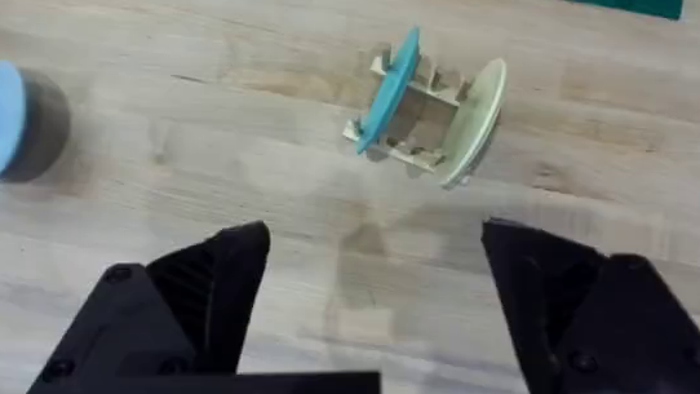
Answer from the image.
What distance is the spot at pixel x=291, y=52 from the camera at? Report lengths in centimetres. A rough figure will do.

47 cm

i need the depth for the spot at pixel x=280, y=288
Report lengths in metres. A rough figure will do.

0.46 m

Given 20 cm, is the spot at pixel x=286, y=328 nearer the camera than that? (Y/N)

N

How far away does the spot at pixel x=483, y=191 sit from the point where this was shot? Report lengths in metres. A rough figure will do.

0.45 m

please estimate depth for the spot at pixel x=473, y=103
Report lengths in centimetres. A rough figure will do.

40 cm

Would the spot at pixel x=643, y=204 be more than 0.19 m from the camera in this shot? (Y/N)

Y

